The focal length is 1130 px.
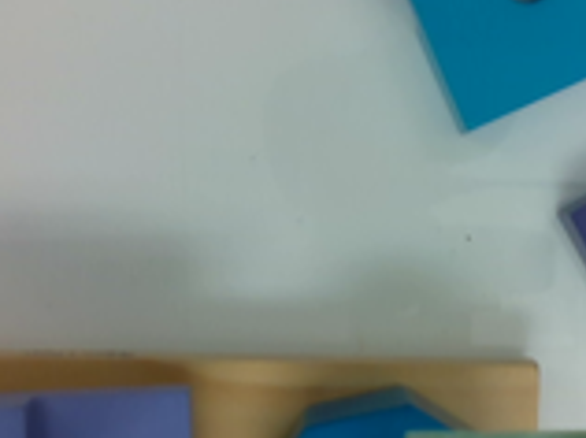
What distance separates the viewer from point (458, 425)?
1.061 ft

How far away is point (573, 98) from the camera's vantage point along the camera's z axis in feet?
1.154

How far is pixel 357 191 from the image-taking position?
355 mm

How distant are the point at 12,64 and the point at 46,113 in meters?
0.017

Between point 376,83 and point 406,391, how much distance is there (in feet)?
0.315

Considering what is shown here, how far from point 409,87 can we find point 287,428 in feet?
0.365

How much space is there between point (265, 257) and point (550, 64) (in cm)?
10.5

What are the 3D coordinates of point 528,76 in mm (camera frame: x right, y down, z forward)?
(70, -42, 333)

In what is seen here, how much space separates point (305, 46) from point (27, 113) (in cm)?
8.7

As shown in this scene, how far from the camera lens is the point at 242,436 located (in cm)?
33.8

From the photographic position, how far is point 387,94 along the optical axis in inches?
13.90

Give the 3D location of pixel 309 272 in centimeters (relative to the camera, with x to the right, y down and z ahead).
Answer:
(0.5, 1.7, 35.6)

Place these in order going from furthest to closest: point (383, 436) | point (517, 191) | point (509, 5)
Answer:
point (517, 191), point (509, 5), point (383, 436)

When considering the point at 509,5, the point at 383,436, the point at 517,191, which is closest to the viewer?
the point at 383,436

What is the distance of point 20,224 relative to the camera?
14.08 inches

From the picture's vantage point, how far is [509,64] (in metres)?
0.333

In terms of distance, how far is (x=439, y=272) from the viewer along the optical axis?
0.355m

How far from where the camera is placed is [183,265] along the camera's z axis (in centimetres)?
35.7

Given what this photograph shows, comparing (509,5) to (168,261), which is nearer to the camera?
(509,5)

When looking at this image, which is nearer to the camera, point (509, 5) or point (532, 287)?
point (509, 5)

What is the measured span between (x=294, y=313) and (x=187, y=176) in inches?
2.13

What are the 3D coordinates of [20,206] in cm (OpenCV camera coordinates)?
(-8.3, -0.4, 35.8)
